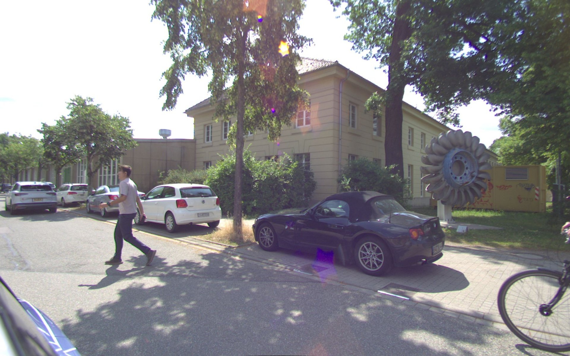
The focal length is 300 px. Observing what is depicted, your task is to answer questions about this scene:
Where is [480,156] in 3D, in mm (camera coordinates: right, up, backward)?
(6626, 673, -9804)

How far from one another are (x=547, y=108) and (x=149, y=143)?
23516 mm

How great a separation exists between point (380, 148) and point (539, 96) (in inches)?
476

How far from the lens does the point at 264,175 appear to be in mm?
13616

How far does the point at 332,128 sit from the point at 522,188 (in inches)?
427

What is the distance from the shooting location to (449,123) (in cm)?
2049

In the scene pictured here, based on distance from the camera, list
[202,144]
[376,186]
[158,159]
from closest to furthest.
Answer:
[376,186] → [158,159] → [202,144]

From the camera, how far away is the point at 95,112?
1607cm

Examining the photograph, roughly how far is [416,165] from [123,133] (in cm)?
2316

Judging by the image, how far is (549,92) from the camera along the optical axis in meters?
10.1

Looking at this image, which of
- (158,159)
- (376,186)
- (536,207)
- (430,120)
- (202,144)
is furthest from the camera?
(430,120)

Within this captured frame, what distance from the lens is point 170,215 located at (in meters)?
8.83

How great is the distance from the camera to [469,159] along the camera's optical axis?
976 centimetres

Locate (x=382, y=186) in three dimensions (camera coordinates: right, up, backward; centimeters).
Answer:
(429, -38, -1244)

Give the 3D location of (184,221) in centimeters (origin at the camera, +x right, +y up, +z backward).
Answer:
(-279, -126, -860)

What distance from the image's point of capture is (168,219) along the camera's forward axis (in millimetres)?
8786

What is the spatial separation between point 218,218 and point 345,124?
10756 millimetres

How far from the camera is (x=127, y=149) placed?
18236 millimetres

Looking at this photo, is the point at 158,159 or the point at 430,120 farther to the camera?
the point at 430,120

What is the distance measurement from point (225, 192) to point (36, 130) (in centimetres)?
1984

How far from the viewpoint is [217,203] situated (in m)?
9.64

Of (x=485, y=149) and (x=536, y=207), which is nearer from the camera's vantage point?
(x=485, y=149)

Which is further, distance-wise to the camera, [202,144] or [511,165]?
[202,144]
